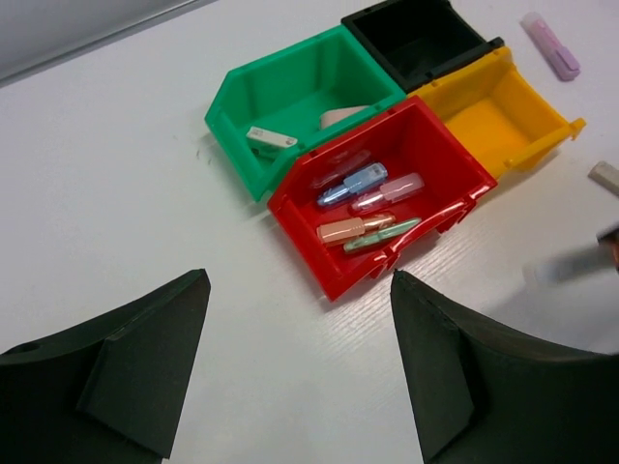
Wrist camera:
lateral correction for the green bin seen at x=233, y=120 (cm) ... left: 8.2
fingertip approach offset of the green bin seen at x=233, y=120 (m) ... 0.294
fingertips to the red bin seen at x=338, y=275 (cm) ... 19.4
